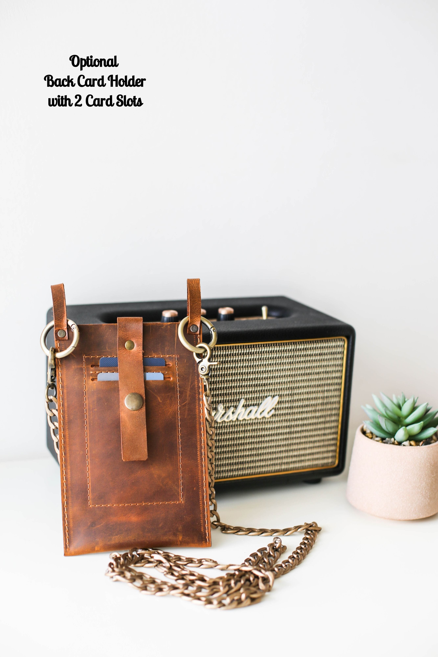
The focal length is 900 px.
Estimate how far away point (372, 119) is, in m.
1.020
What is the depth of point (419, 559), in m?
0.762
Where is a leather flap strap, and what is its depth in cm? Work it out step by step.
Position in the image: (131, 387)
Endpoints: (129, 317), (134, 459)
Size in pixels = √((134 − 129)² + (459 − 317)²) = 142 px
Actual size ≈ 11.6 cm
Depth = focal length × actual size / size in pixels = 900 × 11.6 / 142 = 73.5 cm
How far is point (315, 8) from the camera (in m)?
0.970
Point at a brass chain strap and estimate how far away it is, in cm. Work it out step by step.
Position in the image: (177, 566)
Endpoints: (47, 365), (260, 599)
Size in pixels = √((260 − 47)² + (599 − 365)²) = 316 px
Actual size ≈ 25.3 cm
Depth = focal length × actual size / size in pixels = 900 × 25.3 / 316 = 72.1 cm
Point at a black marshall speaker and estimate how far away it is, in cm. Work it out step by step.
Position in the image: (266, 383)
Endpoints: (50, 309), (344, 441)
Size in pixels = √((344 − 50)² + (441 − 309)²) = 322 px
Actual size ≈ 30.7 cm
Depth = focal length × actual size / size in pixels = 900 × 30.7 / 322 = 85.8 cm
